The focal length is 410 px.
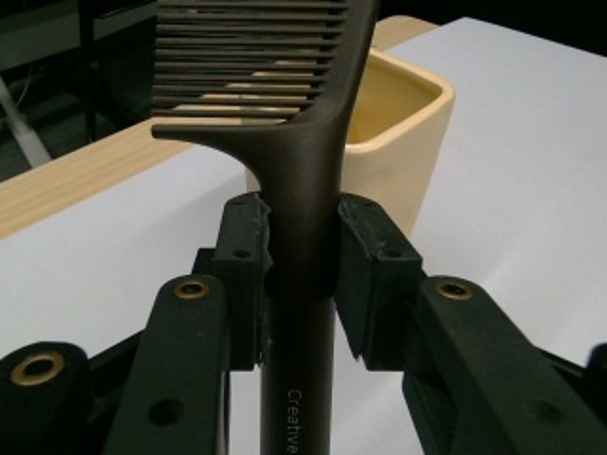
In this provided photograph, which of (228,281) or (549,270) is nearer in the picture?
(228,281)

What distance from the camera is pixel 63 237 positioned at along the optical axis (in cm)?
27.4

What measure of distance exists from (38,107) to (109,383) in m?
1.91

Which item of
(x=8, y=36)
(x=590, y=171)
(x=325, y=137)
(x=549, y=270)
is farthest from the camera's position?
(x=8, y=36)

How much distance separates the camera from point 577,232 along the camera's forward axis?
291mm

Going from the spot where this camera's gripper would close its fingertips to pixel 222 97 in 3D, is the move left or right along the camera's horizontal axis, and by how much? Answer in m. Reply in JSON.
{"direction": "left", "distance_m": 0.020}

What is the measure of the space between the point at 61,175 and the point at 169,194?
0.12 m

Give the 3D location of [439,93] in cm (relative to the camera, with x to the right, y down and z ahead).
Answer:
(6.4, -6.4, 20.1)

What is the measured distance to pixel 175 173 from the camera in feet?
1.06

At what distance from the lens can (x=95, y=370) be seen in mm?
64

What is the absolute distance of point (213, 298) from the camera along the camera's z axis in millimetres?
70

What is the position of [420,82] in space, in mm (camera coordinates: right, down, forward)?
(57, -72, 208)

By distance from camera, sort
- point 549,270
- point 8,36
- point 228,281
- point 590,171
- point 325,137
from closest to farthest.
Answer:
point 228,281 < point 325,137 < point 549,270 < point 590,171 < point 8,36

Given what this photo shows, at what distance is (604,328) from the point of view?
24.1cm

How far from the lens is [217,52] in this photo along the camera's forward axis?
0.10 m

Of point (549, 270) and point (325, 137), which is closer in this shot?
point (325, 137)

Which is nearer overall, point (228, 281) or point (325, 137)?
point (228, 281)

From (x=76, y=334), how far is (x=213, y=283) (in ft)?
0.64

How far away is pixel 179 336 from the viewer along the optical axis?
0.199ft

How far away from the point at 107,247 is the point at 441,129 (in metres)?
0.22

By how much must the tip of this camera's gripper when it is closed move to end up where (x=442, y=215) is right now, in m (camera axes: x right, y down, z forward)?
(0.097, -0.011, 0.187)

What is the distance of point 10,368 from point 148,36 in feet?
3.74

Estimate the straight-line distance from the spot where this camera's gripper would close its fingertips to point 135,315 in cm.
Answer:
16.5

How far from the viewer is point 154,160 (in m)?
0.37

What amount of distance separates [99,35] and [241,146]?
1.17 m

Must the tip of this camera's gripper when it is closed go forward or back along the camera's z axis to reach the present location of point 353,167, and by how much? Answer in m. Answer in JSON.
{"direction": "forward", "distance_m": 0.058}

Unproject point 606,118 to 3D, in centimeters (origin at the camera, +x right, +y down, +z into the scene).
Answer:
(27.0, -9.8, 38.9)
